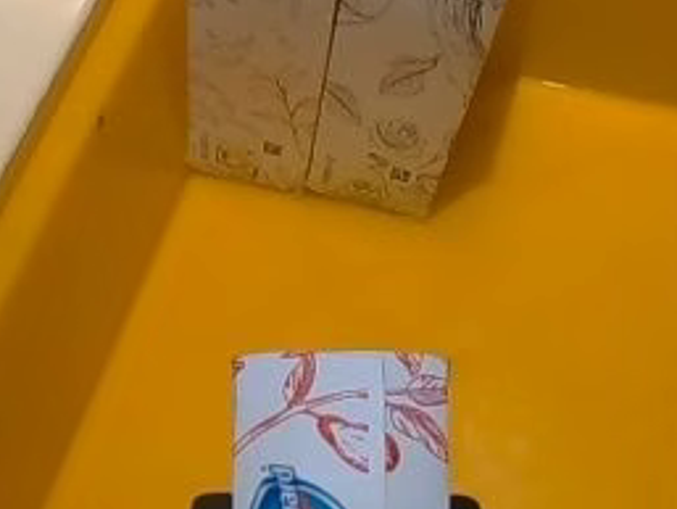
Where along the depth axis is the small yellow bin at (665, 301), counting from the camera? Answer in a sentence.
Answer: From where the picture was taken, the small yellow bin at (665, 301) is about 285 mm away.
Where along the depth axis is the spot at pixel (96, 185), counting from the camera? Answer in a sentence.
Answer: From where the picture was taken, the spot at pixel (96, 185) is about 242 mm away.
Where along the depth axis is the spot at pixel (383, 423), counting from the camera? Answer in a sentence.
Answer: From where the picture was taken, the spot at pixel (383, 423) is about 162 mm away.
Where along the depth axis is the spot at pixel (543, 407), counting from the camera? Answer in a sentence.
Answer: From where the picture was taken, the spot at pixel (543, 407) is about 269 mm away.
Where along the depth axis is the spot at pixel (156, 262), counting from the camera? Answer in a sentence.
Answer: From where the picture was taken, the spot at pixel (156, 262) is about 290 mm away.
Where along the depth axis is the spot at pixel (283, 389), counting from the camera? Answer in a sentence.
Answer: From where the picture was taken, the spot at pixel (283, 389) is about 164 mm away.
